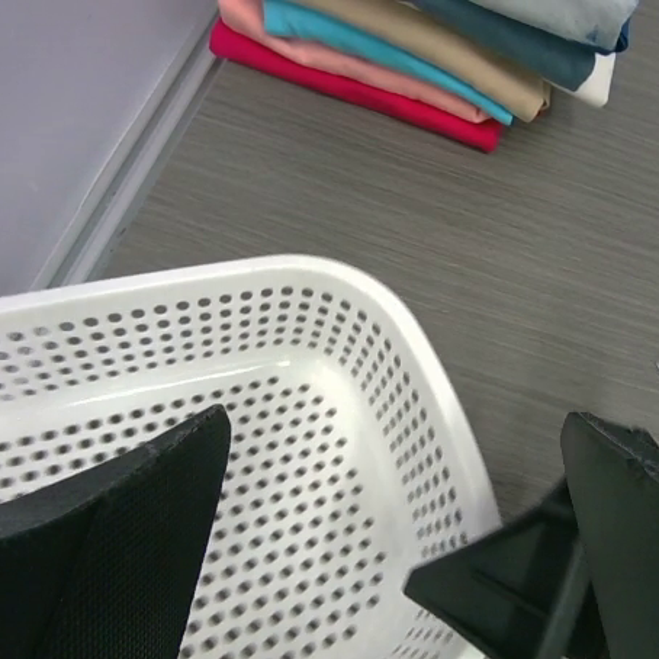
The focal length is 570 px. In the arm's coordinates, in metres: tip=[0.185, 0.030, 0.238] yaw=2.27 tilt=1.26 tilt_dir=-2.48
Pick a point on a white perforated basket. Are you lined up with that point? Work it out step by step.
White perforated basket: pixel (356, 479)
Where the gripper would land if lowered vertically: (360, 505)
Error right in the picture ≈ -0.003 m
Error up in the picture ≈ 0.015 m
Picture right, in the arm's axes = (cos(yaw), sin(yaw)) = (cos(2.27), sin(2.27)) = (-0.644, 0.765)
Picture up, in the arm's axes = (-sin(yaw), cos(yaw)) = (-0.765, -0.644)
Move = error right * picture right + error up * picture up = -0.003 * (-0.644, 0.765) + 0.015 * (-0.765, -0.644) = (-0.010, -0.012) m
Target = tip + move = (0.185, 0.030) + (-0.010, -0.012) = (0.175, 0.018) m
Length of the move = sqrt((-0.010)^2 + (-0.012)^2) = 0.016 m
Lined up (within 0.02 m)? 0.016 < 0.02, so yes
